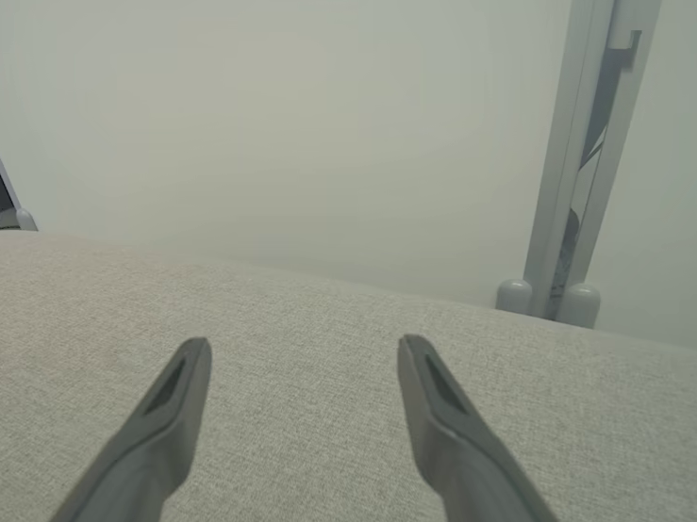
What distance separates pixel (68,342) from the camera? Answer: 27.3 cm
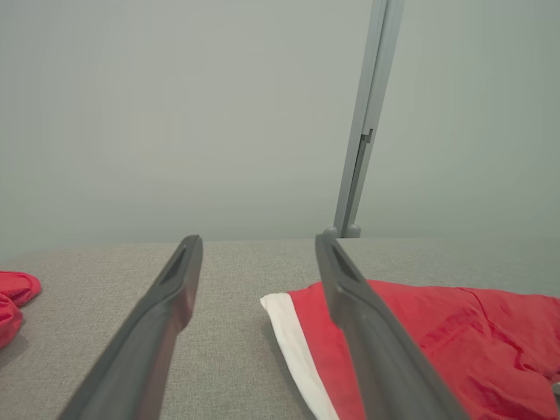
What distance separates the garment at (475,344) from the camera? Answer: 22.0 cm
